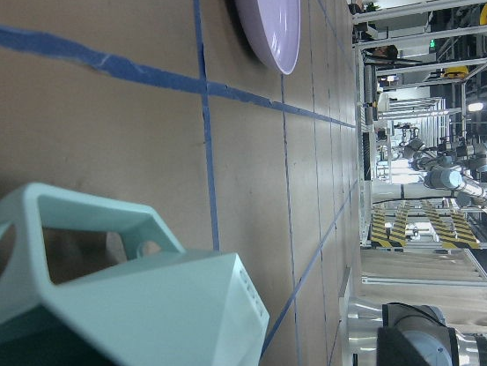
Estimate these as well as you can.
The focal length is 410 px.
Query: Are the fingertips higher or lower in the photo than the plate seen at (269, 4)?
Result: In the photo, the fingertips appear lower than the plate seen at (269, 4).
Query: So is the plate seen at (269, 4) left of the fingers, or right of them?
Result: The answer is right.
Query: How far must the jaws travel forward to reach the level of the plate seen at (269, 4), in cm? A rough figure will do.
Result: 31 centimetres.
